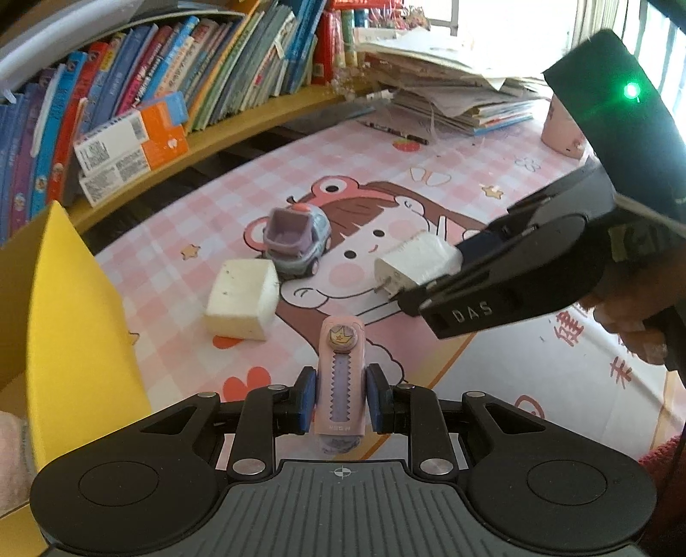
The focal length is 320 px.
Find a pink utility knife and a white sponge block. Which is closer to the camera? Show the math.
Pink utility knife: at (342, 377), depth ≈ 12.5 cm
White sponge block: at (242, 298), depth ≈ 20.7 cm
Depths: 12.5 < 20.7
Answer: pink utility knife
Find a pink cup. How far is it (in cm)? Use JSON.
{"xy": [562, 133], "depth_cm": 38.4}
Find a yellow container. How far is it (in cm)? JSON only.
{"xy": [73, 317], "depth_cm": 13.3}
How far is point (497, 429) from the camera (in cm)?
6.8
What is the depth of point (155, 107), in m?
0.27
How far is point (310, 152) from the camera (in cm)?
38.8
